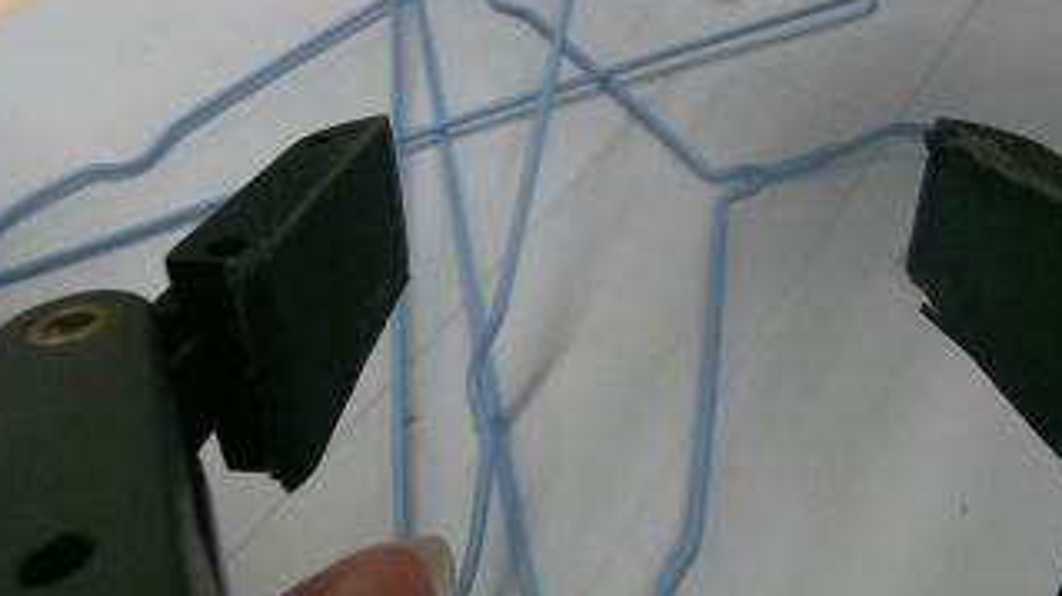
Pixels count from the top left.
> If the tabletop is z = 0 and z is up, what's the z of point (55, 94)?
~0.0 inches
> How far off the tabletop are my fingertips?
~5.6 inches
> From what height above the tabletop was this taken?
~9.0 inches
